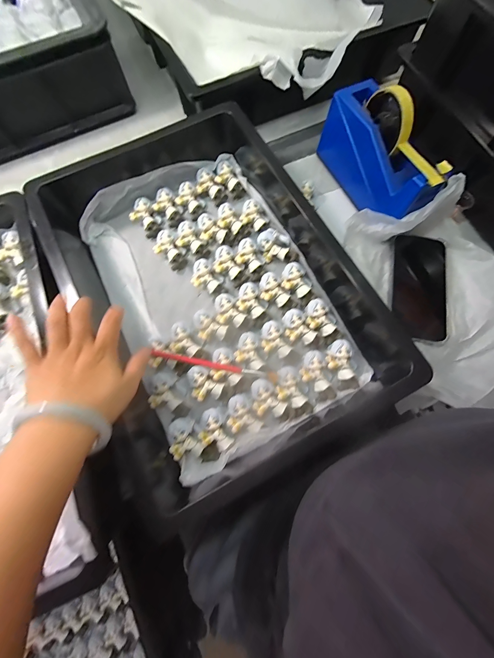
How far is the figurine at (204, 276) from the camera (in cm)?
37.6
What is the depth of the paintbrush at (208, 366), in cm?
32.9
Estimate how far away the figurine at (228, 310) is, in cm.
35.9
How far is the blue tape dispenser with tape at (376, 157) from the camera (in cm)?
38.7
